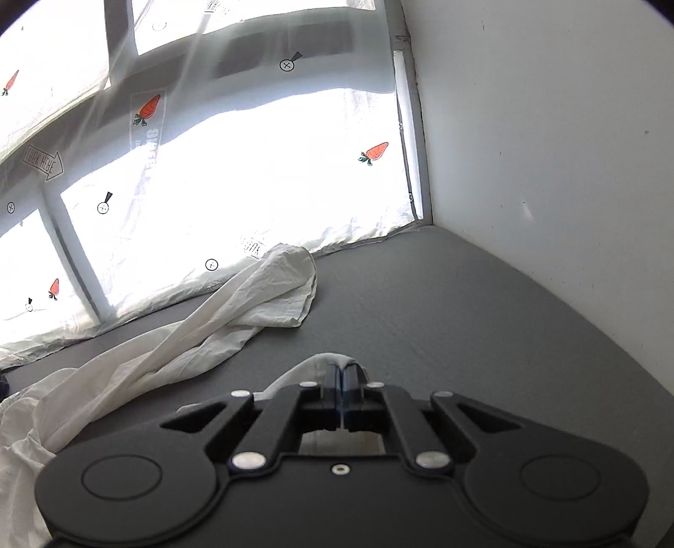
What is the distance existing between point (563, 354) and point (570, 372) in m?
0.03

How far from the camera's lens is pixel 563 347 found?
0.34 m

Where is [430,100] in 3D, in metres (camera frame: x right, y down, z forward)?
(0.184, -0.412, 0.561)

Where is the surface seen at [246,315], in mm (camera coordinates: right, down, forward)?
(-163, 36, 509)

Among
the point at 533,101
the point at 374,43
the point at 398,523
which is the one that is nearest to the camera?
the point at 398,523

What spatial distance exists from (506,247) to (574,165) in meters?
0.23

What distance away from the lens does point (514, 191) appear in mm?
441

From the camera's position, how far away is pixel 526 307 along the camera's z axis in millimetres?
422

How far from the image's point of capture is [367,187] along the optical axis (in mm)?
662

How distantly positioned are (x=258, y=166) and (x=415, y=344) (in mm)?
458

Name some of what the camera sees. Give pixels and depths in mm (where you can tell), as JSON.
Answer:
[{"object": "white shirt", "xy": [312, 367]}, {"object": "white wall", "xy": [548, 148], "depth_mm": 337}, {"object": "twisted sleeve", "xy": [253, 304], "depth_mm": 525}]

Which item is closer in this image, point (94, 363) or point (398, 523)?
point (398, 523)

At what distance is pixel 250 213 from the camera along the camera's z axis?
2.088ft

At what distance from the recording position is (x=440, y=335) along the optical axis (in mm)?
421

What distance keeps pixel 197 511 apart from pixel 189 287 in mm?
699

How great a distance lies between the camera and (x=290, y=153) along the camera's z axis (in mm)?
592

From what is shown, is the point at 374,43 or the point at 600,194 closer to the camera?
the point at 600,194

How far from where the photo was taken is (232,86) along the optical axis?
47.4cm
